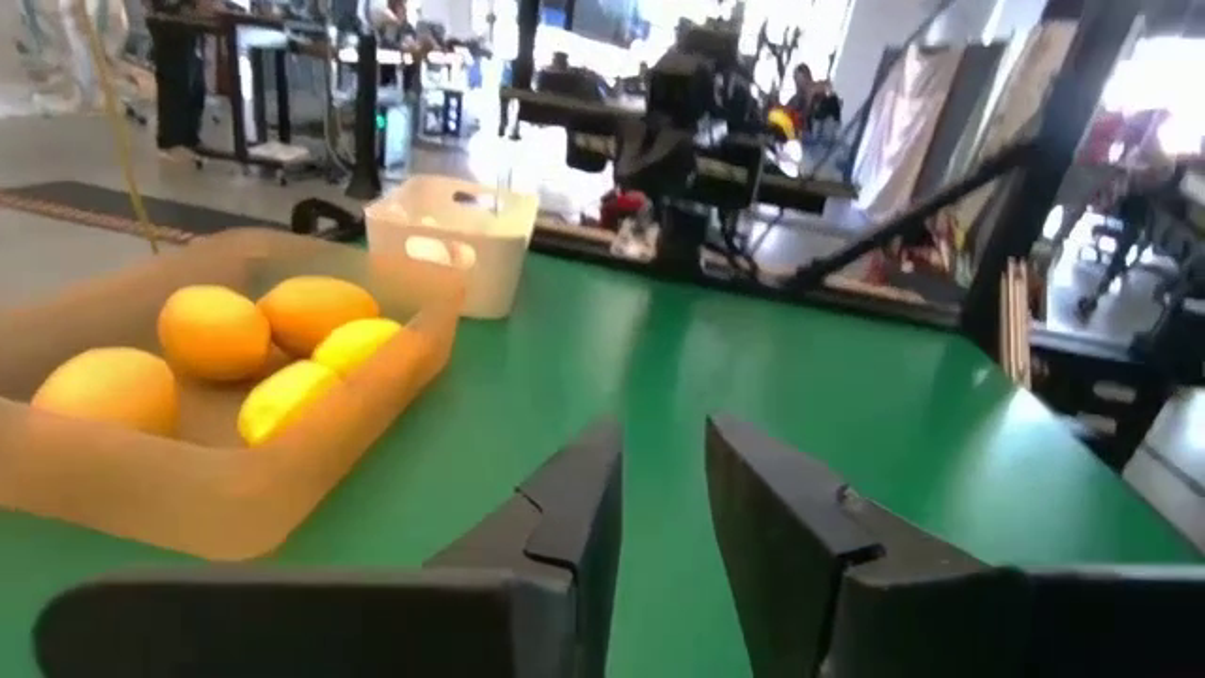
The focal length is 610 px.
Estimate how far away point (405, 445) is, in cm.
36.8
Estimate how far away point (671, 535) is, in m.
0.33
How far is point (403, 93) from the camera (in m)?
4.59
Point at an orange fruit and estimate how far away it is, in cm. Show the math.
Location: (215, 332)
Edge pixels: (214, 287), (214, 379)
Span in pixels = 379 − 287 = 92 px
Actual span ≈ 5.9 cm
Depth = focal length × actual span ÷ span in pixels = 610 × 5.9 ÷ 92 = 39.1 cm
